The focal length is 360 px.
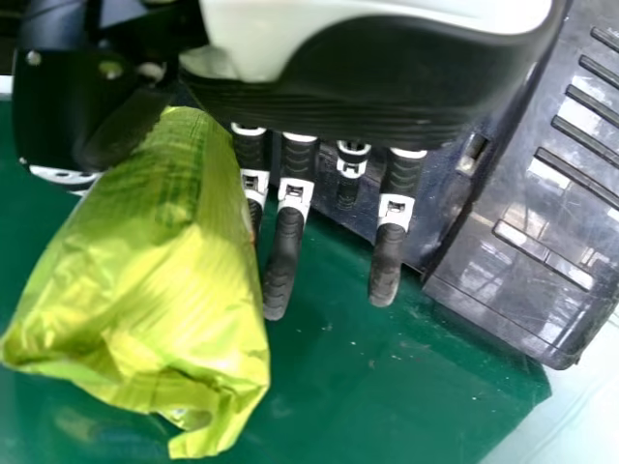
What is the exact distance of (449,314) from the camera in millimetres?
207

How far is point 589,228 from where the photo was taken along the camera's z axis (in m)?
0.17

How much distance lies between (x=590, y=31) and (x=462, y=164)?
108mm

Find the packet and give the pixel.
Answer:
[163,279]

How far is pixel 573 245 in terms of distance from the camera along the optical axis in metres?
0.17

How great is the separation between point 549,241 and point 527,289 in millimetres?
29

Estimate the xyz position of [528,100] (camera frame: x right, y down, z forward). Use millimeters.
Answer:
(99, -65, 165)

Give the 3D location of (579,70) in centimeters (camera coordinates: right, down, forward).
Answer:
(12.6, -8.1, 15.2)

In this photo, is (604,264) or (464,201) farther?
(464,201)

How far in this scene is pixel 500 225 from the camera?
0.18 metres

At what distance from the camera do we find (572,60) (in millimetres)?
152

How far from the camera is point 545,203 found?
6.74 inches

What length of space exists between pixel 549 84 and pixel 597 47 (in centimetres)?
3.7

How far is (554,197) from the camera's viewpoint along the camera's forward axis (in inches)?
6.65

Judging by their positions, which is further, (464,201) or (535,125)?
(464,201)

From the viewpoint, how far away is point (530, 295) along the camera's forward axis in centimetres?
18.2

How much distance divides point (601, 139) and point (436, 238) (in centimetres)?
11.4
